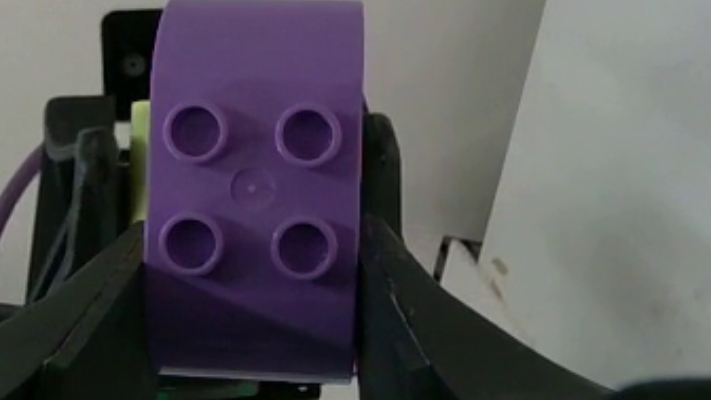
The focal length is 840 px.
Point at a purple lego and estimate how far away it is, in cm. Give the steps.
Position in the image: (254, 98)
Opposite edges: (247, 376), (260, 1)
Size in the image = √((260 − 247)² + (376 − 1)²) = 375 px
Physical size ≈ 5.8 cm
Distance = focal length × physical size / size in the image = 840 × 5.8 / 375 = 13.0 cm
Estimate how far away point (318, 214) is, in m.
0.12
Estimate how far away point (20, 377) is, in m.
0.08
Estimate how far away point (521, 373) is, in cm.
7.9
